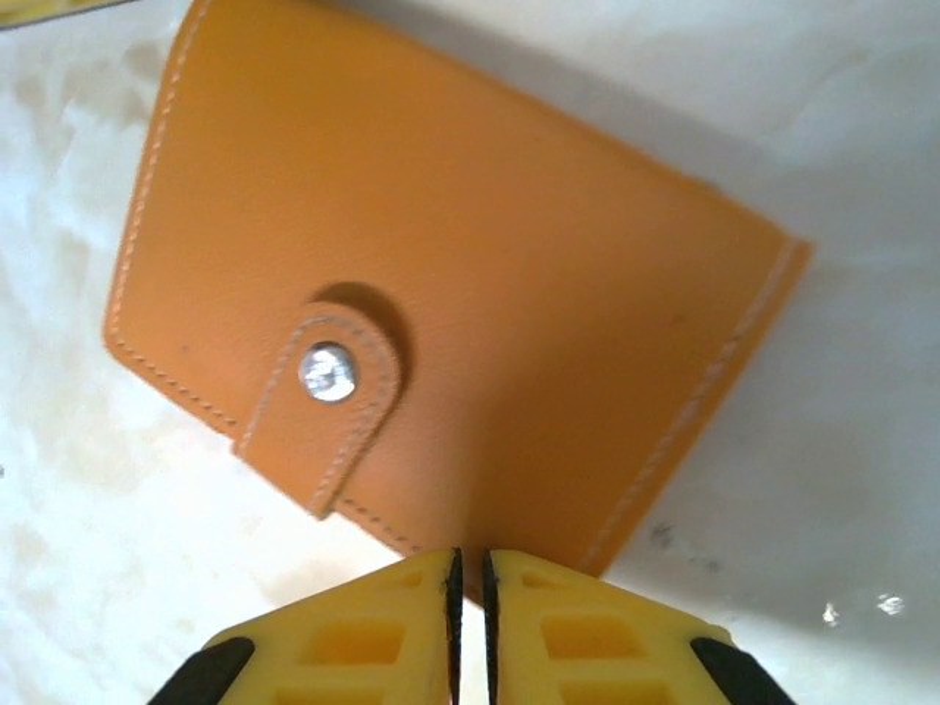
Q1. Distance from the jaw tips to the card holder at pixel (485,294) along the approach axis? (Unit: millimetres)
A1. 11 mm.

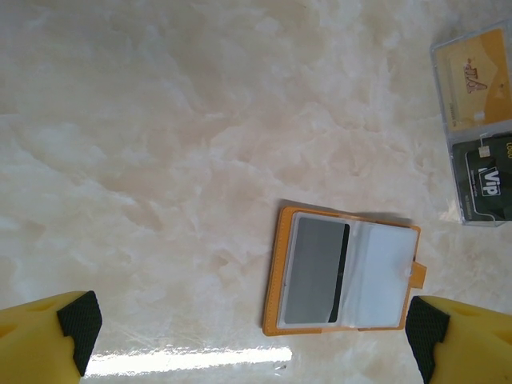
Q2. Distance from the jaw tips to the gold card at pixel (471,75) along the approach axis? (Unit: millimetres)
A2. 260 mm.

